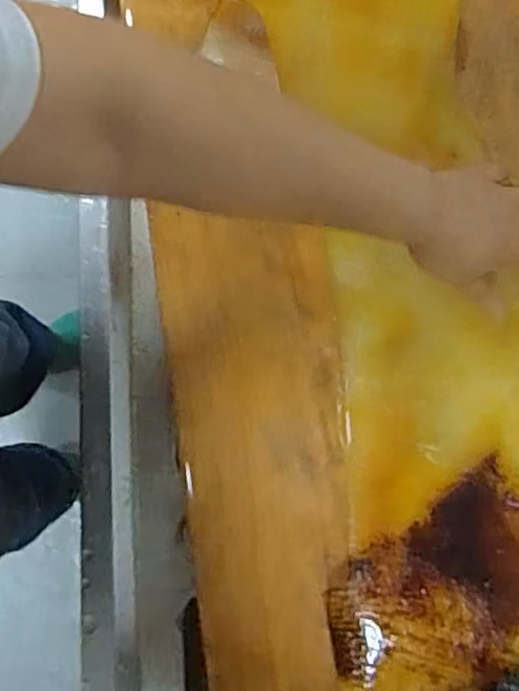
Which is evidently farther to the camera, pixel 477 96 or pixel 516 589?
pixel 477 96

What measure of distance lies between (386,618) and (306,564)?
0.064m

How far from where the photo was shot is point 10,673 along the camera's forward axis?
1.305m

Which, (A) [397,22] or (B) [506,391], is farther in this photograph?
(B) [506,391]

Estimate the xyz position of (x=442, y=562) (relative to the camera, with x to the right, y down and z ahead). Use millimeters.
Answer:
(120, 131, 461)

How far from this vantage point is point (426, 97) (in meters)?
0.462

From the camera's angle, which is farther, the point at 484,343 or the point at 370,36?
the point at 484,343

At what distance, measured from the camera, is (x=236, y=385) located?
0.504m

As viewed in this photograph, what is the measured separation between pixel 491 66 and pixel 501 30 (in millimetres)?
35

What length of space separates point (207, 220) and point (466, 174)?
19.4 centimetres

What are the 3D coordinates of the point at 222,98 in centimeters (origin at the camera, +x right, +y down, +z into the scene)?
(-1.7, -11.8, 28.9)

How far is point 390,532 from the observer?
474mm

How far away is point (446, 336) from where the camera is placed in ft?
1.596

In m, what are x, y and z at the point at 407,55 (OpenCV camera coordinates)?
(0.112, -0.220, 0.451)

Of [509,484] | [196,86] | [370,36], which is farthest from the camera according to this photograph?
[509,484]

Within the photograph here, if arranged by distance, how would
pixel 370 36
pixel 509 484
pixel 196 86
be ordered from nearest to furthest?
pixel 196 86, pixel 370 36, pixel 509 484

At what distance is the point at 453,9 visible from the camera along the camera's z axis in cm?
46.5

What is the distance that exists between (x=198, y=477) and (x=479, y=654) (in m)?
0.209

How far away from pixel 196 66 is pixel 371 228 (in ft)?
0.488

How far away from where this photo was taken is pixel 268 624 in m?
0.491

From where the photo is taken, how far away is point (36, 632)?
130.3 cm

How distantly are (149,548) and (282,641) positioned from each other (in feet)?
0.371

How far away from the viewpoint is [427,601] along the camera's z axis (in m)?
0.450
